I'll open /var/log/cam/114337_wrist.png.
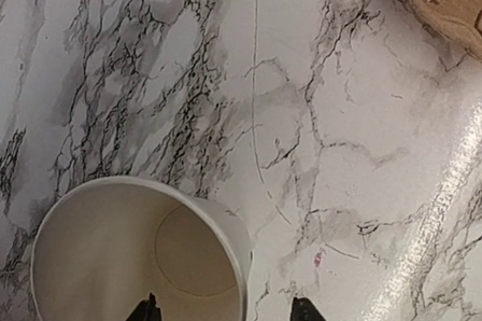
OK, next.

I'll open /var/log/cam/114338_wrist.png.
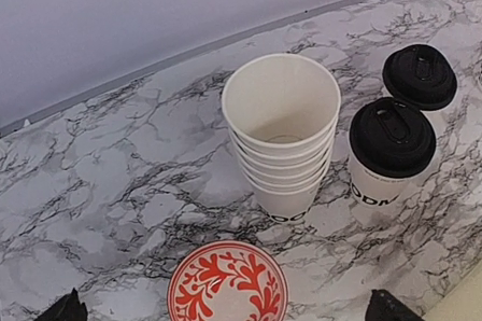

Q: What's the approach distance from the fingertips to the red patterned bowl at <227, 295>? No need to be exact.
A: About 189 millimeters along the axis.
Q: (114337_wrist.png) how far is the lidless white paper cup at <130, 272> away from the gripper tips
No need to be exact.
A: 100 millimeters away.
